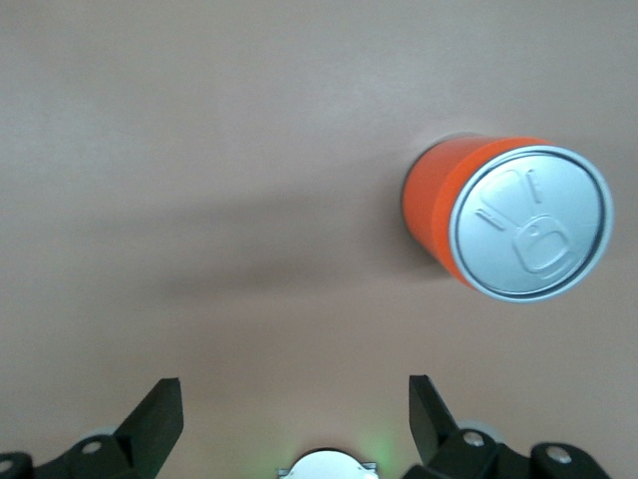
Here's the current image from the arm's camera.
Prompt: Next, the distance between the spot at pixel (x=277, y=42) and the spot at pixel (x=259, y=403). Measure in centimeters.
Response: 58.8 centimeters.

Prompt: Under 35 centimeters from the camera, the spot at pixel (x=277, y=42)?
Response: No.

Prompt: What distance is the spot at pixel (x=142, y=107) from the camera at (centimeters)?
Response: 56.0 centimeters.

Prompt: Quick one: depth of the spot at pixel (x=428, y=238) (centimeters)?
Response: 46.5 centimeters.

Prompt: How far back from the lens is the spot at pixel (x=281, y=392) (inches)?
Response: 26.7 inches.

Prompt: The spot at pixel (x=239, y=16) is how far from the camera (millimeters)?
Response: 528 millimeters.

